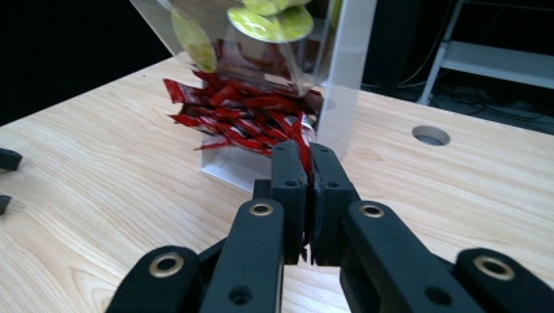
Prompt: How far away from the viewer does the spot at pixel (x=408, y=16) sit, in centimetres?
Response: roughly 130.9 cm

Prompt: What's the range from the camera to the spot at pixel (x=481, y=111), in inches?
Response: roughly 66.1 in

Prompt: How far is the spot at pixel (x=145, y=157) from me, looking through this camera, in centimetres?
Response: roughly 36.2 cm

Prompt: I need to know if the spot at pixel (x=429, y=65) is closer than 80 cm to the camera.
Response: no

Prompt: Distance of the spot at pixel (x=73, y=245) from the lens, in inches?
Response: roughly 10.3 in

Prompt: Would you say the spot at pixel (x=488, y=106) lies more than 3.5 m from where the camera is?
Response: no

